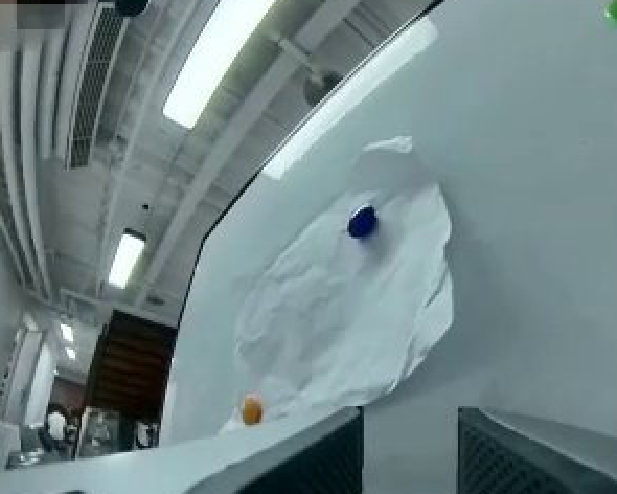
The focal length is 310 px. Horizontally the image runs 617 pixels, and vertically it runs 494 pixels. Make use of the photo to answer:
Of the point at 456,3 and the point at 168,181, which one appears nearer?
the point at 456,3

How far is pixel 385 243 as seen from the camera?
0.226m

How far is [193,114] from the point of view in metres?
1.639

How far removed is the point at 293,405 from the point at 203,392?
273mm

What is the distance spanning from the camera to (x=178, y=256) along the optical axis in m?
3.184

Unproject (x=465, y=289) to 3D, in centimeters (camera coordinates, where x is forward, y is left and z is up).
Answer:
(15.4, -8.3, -2.4)

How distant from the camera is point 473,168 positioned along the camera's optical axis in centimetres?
18.3

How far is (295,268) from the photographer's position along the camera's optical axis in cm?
33.7

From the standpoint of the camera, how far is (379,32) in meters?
1.393

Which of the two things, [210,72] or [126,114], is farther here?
[126,114]

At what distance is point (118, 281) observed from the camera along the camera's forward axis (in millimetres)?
3278

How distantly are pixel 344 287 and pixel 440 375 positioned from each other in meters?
0.115

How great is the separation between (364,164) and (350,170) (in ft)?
0.145

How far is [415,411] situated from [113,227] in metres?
3.319

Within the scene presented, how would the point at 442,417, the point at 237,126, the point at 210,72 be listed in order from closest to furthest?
the point at 442,417 → the point at 210,72 → the point at 237,126

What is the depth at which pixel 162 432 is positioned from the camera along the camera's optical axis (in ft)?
2.052

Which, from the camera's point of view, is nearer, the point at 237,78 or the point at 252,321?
the point at 252,321

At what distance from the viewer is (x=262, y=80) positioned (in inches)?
63.91

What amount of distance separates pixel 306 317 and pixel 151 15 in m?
1.861

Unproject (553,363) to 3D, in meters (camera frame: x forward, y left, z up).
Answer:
(0.100, -0.098, -0.051)

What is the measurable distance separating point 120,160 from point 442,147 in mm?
2550

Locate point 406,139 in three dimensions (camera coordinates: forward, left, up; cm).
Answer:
(25.4, -8.1, 9.4)

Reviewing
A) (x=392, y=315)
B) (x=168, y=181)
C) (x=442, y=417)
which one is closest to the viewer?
(x=442, y=417)
